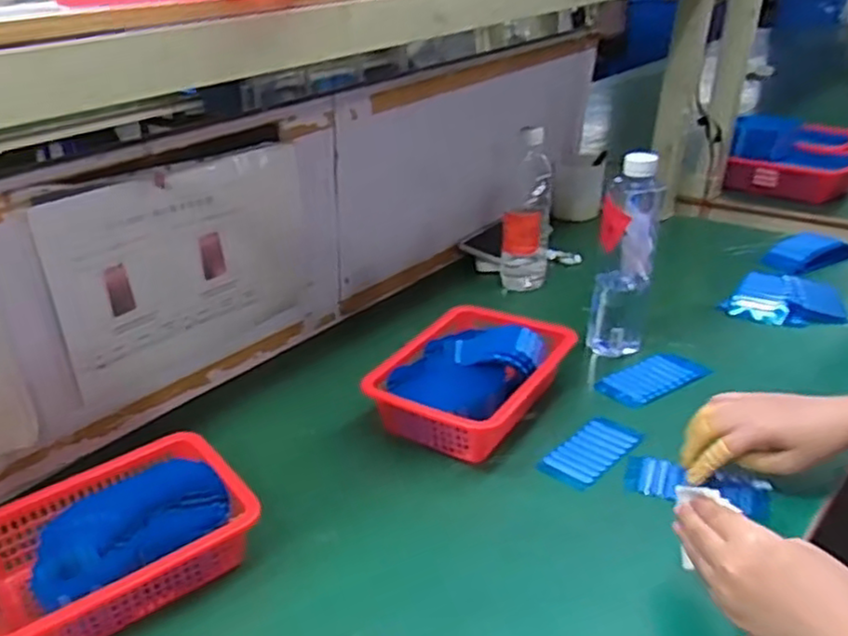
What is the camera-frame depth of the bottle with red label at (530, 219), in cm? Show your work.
Opposite edges: (531, 127), (522, 292)
Actual span across the line of sight ≈ 23.7 cm
Span in pixels = √((531 − 522)² + (292 − 127)²) = 165 px
Focal length ≈ 670 px
Depth = focal length × actual span / span in pixels = 670 × 23.7 / 165 = 96.2 cm
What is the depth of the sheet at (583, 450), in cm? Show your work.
Opposite edges: (538, 466), (640, 435)
Actual span across the line of sight ≈ 10.7 cm
Span in pixels = √((640 − 538)² + (466 − 435)²) = 107 px
Depth = focal length × actual span / span in pixels = 670 × 10.7 / 107 = 67.0 cm
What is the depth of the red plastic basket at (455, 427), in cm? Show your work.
Opposite edges: (361, 390), (578, 337)
Actual span across the line of sight ≈ 24.6 cm
Span in pixels = √((578 − 361)² + (390 − 337)²) = 223 px
Depth = focal length × actual span / span in pixels = 670 × 24.6 / 223 = 73.9 cm
